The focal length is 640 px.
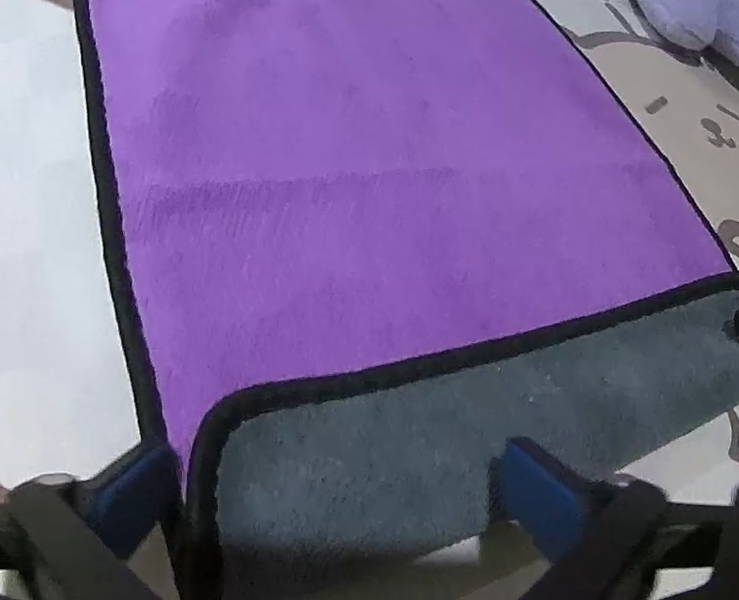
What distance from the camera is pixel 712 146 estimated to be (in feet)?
1.242

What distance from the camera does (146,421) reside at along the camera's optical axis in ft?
0.549

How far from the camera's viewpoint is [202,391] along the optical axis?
0.176 metres

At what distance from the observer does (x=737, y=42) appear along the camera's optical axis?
42.2cm

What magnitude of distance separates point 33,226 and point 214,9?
145 mm

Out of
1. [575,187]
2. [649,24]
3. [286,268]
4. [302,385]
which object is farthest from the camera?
[649,24]

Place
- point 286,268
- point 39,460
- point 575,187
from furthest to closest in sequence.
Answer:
point 575,187
point 286,268
point 39,460

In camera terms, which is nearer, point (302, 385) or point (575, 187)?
point (302, 385)

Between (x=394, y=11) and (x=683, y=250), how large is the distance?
7.75 inches

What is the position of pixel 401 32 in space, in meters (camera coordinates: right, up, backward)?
(0.018, 0.139, -0.311)

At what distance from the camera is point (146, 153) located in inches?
8.51

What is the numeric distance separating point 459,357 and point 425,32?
0.196m

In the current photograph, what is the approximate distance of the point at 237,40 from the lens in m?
0.267

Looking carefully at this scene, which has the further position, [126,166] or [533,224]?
[533,224]

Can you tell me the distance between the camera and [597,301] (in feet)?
0.824

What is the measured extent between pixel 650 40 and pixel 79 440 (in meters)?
0.480

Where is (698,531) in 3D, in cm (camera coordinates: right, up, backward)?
(5.0, -3.5, -8.4)

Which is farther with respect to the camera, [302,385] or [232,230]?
[232,230]

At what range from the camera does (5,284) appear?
0.586 ft

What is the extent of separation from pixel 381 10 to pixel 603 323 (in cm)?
20.1

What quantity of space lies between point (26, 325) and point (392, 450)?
116 mm

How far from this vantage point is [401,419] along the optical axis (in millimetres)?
187

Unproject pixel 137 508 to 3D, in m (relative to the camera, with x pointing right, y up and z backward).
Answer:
(-0.046, -0.042, -0.117)
